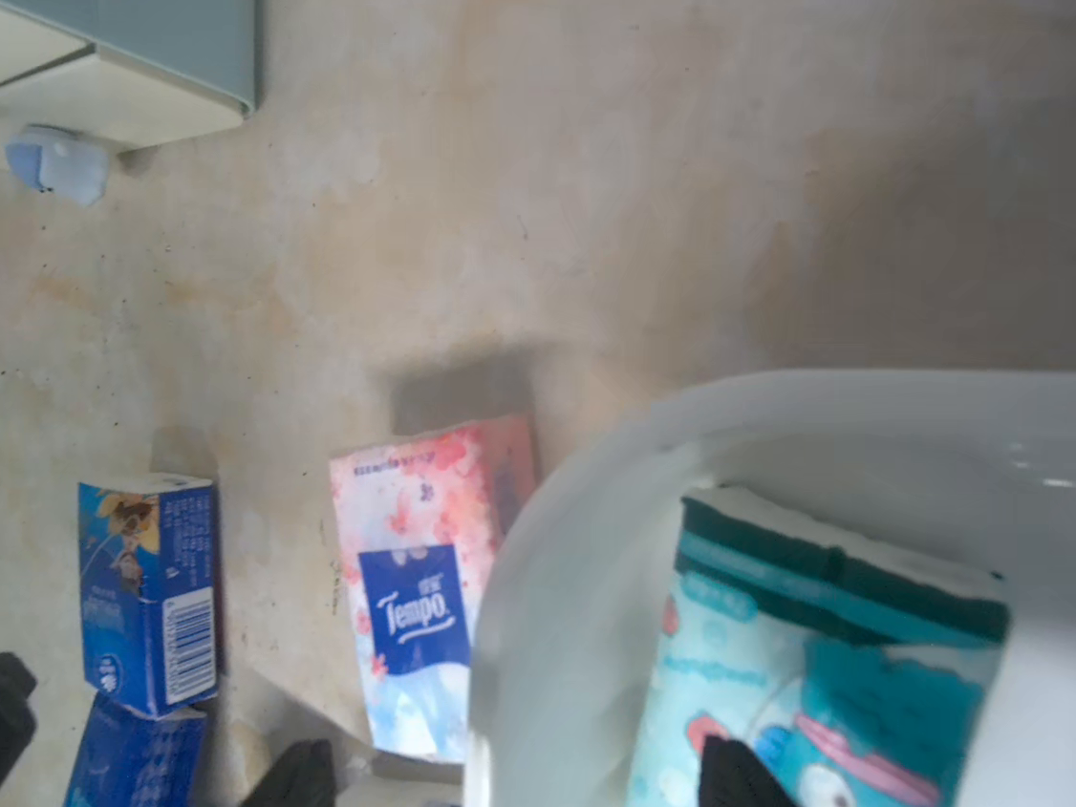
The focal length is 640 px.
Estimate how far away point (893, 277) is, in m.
0.123
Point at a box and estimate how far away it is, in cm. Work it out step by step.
Position in the image: (145, 522)
Endpoints: (80, 594), (214, 594)
Size in the image = 214 − 80 = 134 px
Real size ≈ 4.6 cm
Distance = focal length × real size ÷ size in the image = 640 × 4.6 ÷ 134 = 22.0 cm
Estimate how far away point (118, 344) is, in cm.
26.3
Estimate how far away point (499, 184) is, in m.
0.165
